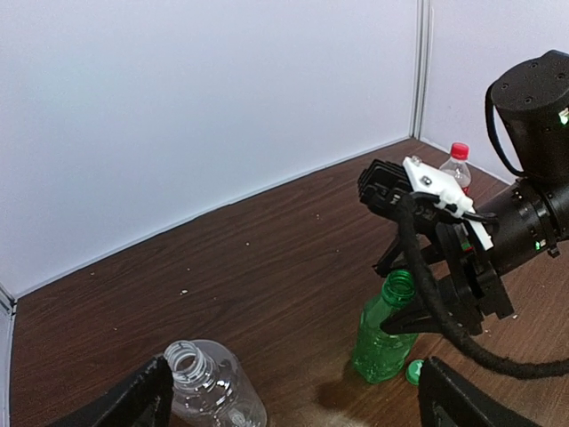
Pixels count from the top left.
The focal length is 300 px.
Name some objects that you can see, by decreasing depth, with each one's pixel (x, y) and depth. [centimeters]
bottle with red cap: [456, 166], 43.5 cm
clear plastic bottle: [212, 388], 18.2 cm

